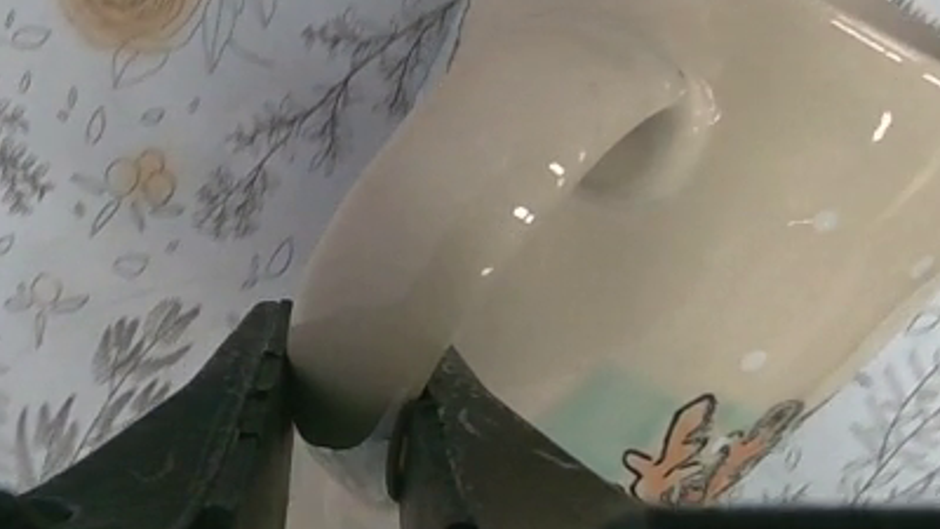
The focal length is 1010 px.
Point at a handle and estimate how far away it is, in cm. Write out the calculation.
Location: (562, 111)
Edges: (290, 344), (650, 50)
Apparent size = √((650 − 290)² + (344 − 50)²) = 465 px
Real size ≈ 5.3 cm
Depth = focal length × real size ÷ apparent size = 1010 × 5.3 ÷ 465 = 11.5 cm
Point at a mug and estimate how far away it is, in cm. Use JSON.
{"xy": [708, 158], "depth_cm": 12.5}
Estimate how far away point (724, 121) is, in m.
0.123
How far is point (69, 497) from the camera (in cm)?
7.8
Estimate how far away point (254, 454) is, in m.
0.090
